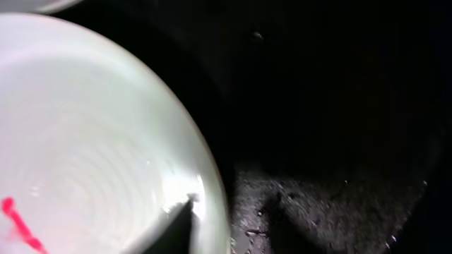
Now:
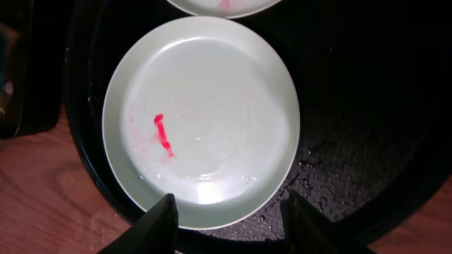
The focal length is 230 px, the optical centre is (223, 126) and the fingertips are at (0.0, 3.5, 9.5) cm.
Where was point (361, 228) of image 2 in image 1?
out of view
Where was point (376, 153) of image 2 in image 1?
[362, 200]
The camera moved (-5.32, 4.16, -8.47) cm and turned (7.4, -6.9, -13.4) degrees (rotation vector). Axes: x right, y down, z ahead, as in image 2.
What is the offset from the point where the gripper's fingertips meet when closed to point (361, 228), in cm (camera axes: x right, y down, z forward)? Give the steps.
Match in image 1: out of view, so can't triangulate
Depth ≈ 17.3 cm
Right of the camera ≈ 10.5 cm
Down from the camera ≈ 7.9 cm
Offset = (right, down, depth) - fingertips = (10.5, 7.9, 17.3) - (0.0, 3.5, 9.5) = (10.5, 4.4, 7.8) cm
Would closing now pinch that exact spot? no
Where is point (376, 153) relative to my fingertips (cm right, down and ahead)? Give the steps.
Match in image 1: (362, 200)
Lens distortion: small
With the camera's turn undone = (362, 200) rotated by (-7.4, 6.9, 13.4) degrees = (385, 281)
Parallax in y = 281 - 153 = 128 px
Pixels from centre = 281 - 126 = 155 px
Depth = (focal length × move down - pixels from centre × move ahead) / parallax = (230 × 4.16 - 155 × (-8.47)) / 128 = (956.8 - (-1312.85)) / 128 = 2269.65 / 128 = 17.7 cm
Right of the camera = (x - centre x) × depth / focal length = (376 - 223) × 17.7 / 230 = 11.8 cm
Down from the camera = (y - centre y) × depth / focal length = (153 - 126) × 17.7 / 230 = 2.1 cm
Offset = (right, down, depth) - fingertips = (11.8, 2.1, 17.7) - (0.0, 3.5, 9.5) = (11.8, -1.4, 8.2) cm
Would closing now pinch that exact spot? no
